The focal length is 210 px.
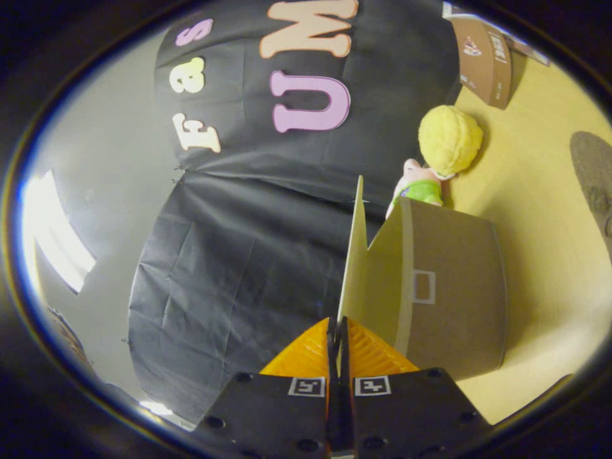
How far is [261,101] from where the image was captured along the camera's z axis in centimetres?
67.0

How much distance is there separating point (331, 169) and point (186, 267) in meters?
0.885

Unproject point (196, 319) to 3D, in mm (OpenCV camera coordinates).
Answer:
(-534, 461, 796)

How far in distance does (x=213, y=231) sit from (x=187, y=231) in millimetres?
186

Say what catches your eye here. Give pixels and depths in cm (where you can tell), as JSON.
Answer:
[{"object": "yellow table", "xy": [545, 210]}, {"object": "brown cardboard storage box", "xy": [456, 287], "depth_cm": 16.3}, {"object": "grey lace-up shoe", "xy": [609, 191]}, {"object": "bright window", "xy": [57, 236]}]

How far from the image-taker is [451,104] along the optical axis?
42.6 centimetres

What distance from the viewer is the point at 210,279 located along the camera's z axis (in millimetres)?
879

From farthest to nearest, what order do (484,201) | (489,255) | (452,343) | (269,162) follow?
(269,162)
(484,201)
(489,255)
(452,343)

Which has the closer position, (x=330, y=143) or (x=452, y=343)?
(x=452, y=343)

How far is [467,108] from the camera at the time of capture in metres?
0.297

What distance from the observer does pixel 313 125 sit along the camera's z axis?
28.46 inches

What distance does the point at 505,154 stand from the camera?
0.650ft

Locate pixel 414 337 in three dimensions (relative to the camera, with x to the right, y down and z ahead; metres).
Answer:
(0.087, 0.105, 0.137)

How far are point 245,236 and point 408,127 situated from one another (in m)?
0.859

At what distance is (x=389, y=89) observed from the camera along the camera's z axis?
482 millimetres

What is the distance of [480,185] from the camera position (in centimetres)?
27.5

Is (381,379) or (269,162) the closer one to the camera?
(381,379)

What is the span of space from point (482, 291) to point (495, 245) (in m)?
0.093
